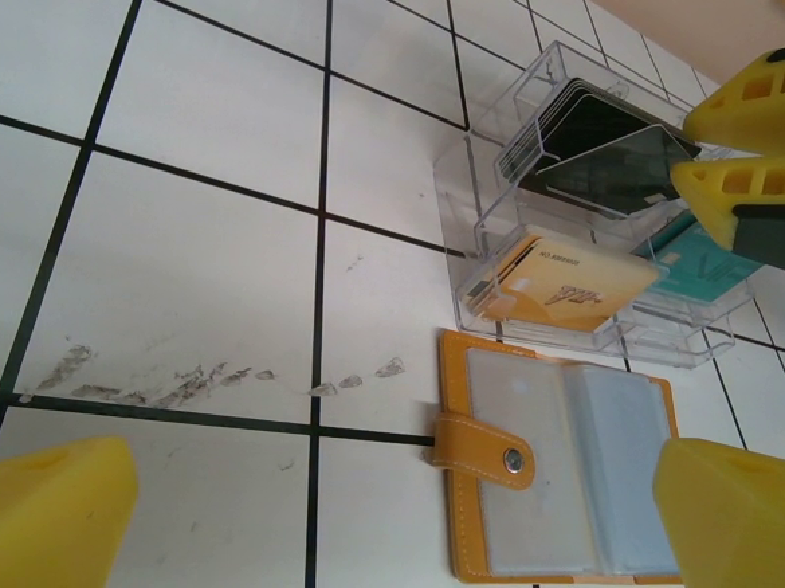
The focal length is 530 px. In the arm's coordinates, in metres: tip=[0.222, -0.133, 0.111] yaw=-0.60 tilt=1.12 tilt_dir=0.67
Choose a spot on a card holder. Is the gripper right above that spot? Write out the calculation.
Card holder: pixel (522, 457)
Where the gripper would land: (225, 526)
Error right in the image: about 0.114 m
Error up in the image: about 0.031 m
Image right, in the arm's axes = (cos(yaw), sin(yaw)) = (cos(-0.60), sin(-0.60)) = (0.825, -0.565)
Image up, in the arm's axes = (-sin(yaw), cos(yaw)) = (0.565, 0.825)
Move = error right * image right + error up * image up = 0.114 * (0.825, -0.565) + 0.031 * (0.565, 0.825) = (0.112, -0.039) m
Goal = tip + move = (0.222, -0.133) + (0.112, -0.039) = (0.334, -0.172) m
Length of the move = sqrt(0.112^2 + (-0.039)^2) = 0.119 m
Lined up (within 0.02 m)? 0.119 >= 0.02, so no
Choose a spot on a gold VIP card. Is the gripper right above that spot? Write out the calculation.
Gold VIP card: pixel (565, 282)
Where the gripper would land: (225, 526)
Error right in the image: about 0.137 m
Error up in the image: about 0.112 m
Image right, in the arm's axes = (cos(yaw), sin(yaw)) = (cos(-0.60), sin(-0.60)) = (0.825, -0.565)
Image up, in the arm's axes = (-sin(yaw), cos(yaw)) = (0.565, 0.825)
Move = error right * image right + error up * image up = 0.137 * (0.825, -0.565) + 0.112 * (0.565, 0.825) = (0.176, 0.015) m
Goal = tip + move = (0.222, -0.133) + (0.176, 0.015) = (0.398, -0.118) m
Length of the move = sqrt(0.176^2 + 0.015^2) = 0.177 m
Lined up (within 0.02 m)? 0.177 >= 0.02, so no
